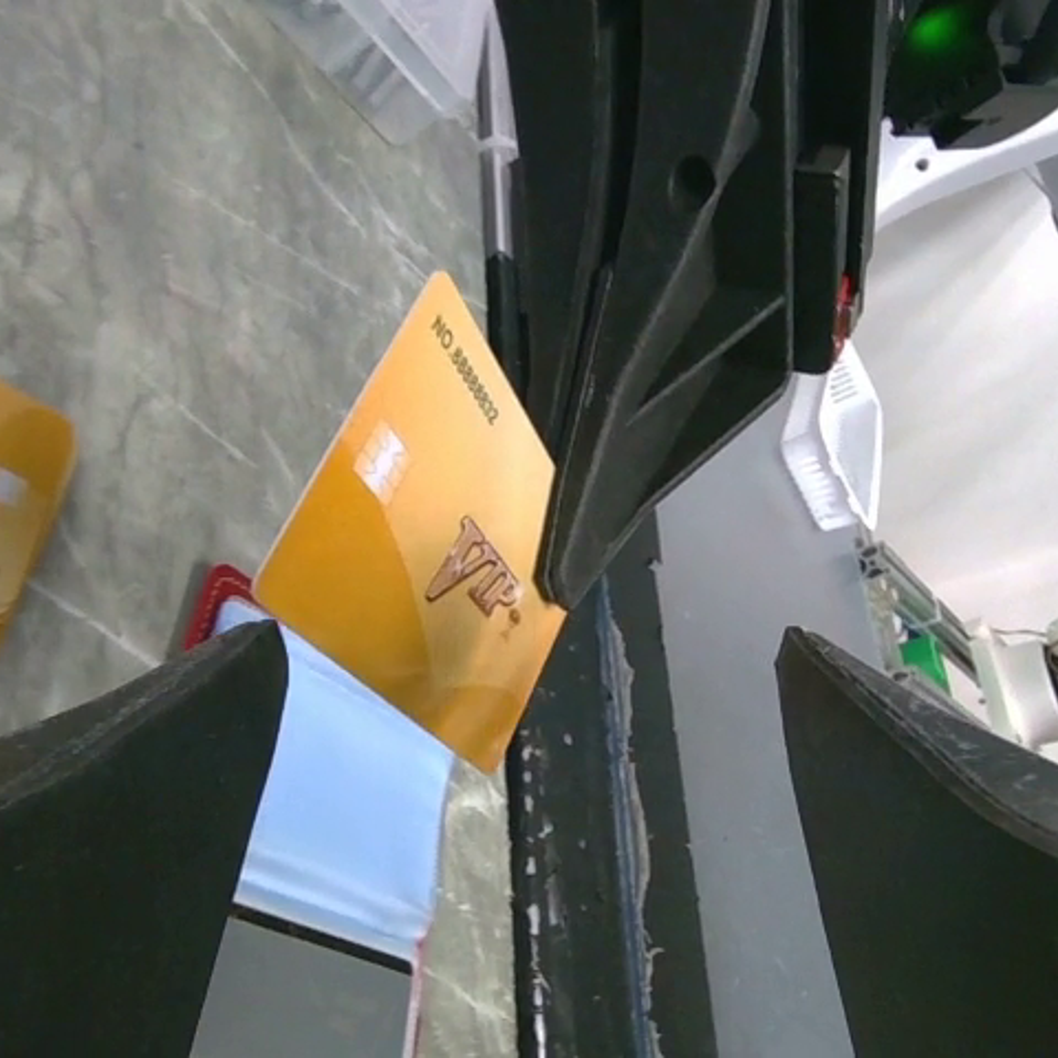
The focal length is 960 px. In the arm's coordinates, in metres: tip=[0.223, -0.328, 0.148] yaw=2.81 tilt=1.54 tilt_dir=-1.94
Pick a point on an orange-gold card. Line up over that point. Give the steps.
Orange-gold card: at (395, 578)
Spot straight below the gripper: (446, 678)
Gap right in the image ≈ -0.022 m
Gap up in the image ≈ 0.003 m
Image right, in the arm's axes = (cos(yaw), sin(yaw)) = (cos(2.81), sin(2.81)) = (-0.946, 0.326)
Image up, in the arm's axes = (-sin(yaw), cos(yaw)) = (-0.326, -0.946)
Move = gap right * image right + gap up * image up = -0.022 * (-0.946, 0.326) + 0.003 * (-0.326, -0.946) = (0.020, -0.010) m
Goal = tip + move = (0.223, -0.328) + (0.020, -0.010) = (0.243, -0.338) m
Length of the move = sqrt(0.020^2 + (-0.010)^2) = 0.022 m
Already lined up (within 0.02 m)? 0.022 >= 0.02, so no
